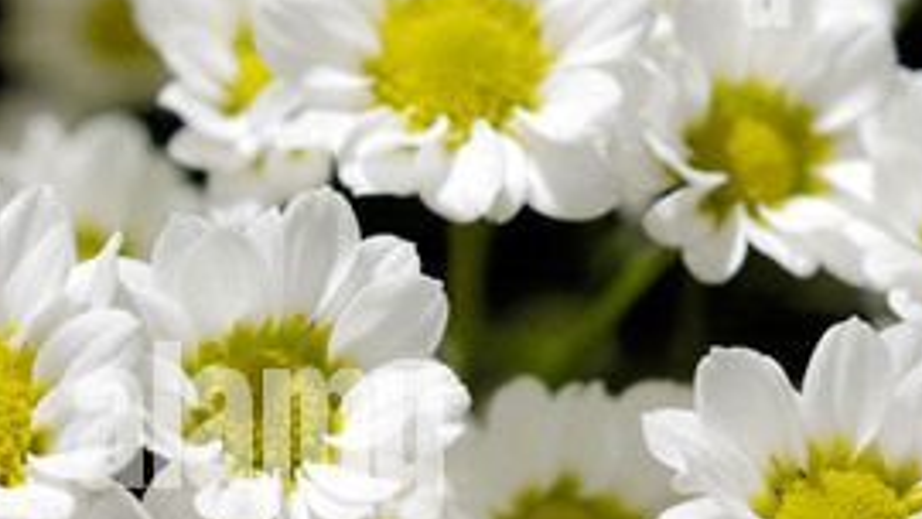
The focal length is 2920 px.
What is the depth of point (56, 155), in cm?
35.2
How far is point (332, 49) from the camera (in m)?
0.32
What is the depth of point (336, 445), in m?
0.30
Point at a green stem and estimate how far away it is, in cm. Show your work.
Location: (469, 295)
Edge pixels: (466, 377), (469, 223)
Span in the image = sqrt((469 - 466)^2 + (377 - 223)^2) = 154 px
Physical span: about 1.8 cm
Depth = focal length * physical span / span in the image = 2920 * 1.8 / 154 = 34.1 cm
